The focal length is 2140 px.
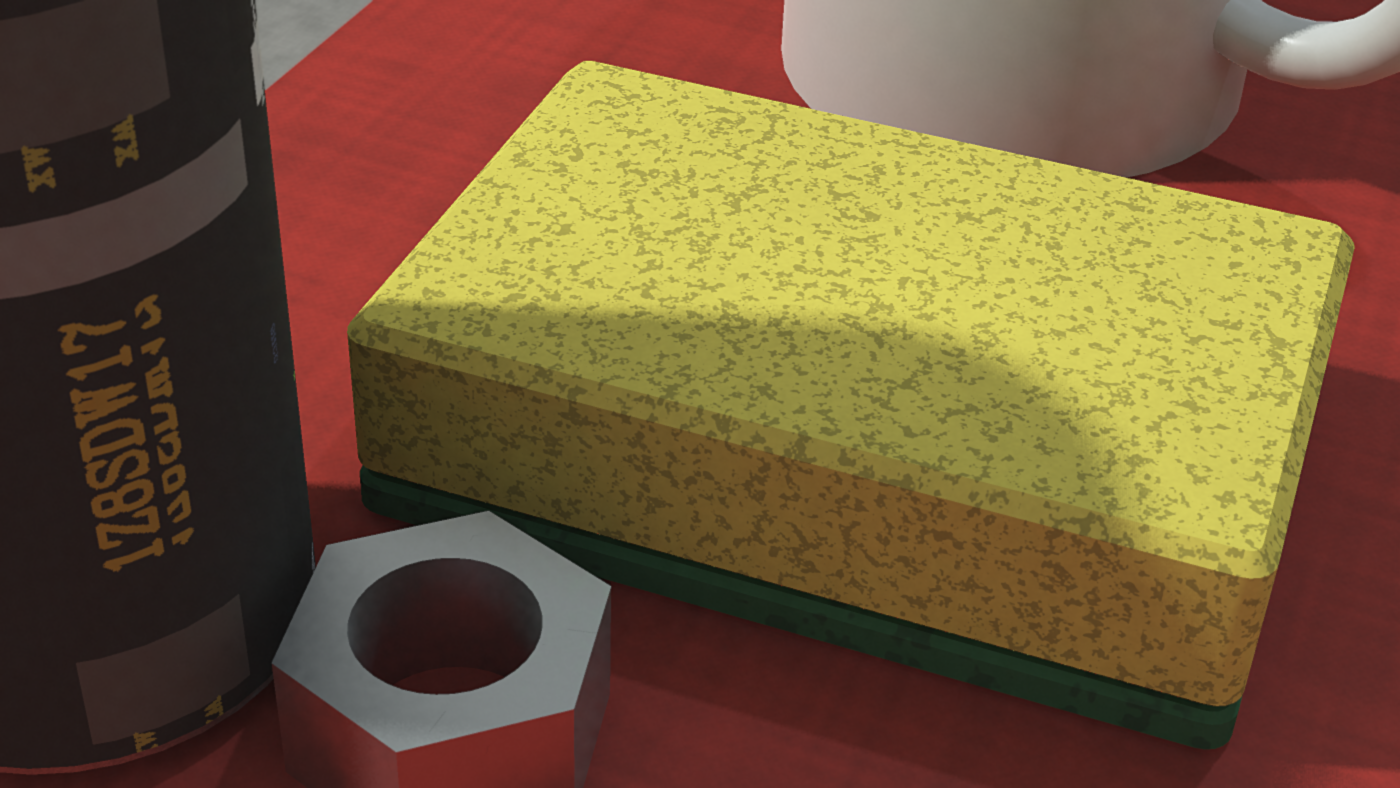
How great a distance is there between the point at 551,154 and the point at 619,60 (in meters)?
0.082

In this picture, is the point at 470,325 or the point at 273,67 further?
the point at 273,67

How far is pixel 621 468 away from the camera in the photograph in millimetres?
245

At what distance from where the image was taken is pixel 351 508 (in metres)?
0.266

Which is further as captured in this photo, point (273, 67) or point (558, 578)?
point (273, 67)

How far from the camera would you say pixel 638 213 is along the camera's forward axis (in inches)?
10.55

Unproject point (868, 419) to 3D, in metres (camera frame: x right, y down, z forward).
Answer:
(0.019, 0.003, 0.237)

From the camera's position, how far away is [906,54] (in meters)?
0.324

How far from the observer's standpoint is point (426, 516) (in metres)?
0.261

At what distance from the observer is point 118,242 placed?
191 millimetres

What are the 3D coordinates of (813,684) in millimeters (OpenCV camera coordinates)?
(13, 33, 245)

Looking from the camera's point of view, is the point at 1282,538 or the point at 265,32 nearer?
the point at 1282,538

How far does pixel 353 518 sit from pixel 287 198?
0.243 feet

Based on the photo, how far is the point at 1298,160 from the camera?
1.111 ft

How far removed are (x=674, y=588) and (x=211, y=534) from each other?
5.9 centimetres

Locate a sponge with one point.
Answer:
(866, 389)

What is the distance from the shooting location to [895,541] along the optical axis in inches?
9.30
